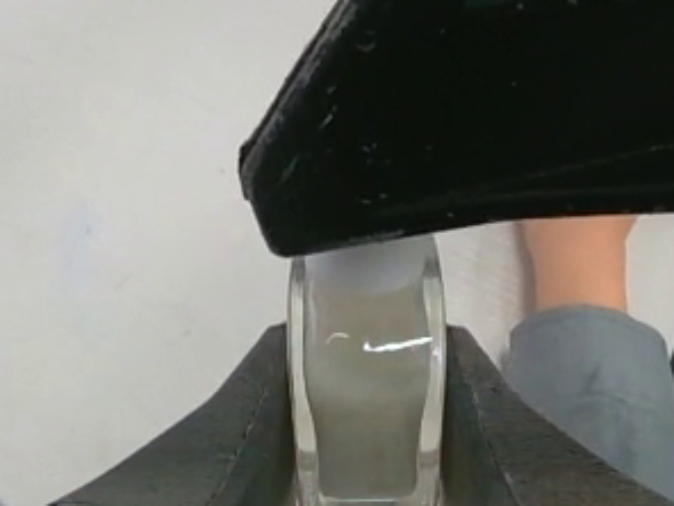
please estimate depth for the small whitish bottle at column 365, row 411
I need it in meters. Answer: 0.116
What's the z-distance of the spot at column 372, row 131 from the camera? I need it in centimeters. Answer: 9.9
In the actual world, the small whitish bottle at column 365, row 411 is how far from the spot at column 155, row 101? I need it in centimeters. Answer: 42.4
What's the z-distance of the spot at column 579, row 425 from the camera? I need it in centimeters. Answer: 38.3
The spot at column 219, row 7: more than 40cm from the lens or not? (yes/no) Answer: yes
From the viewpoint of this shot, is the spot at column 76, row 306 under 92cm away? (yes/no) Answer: yes
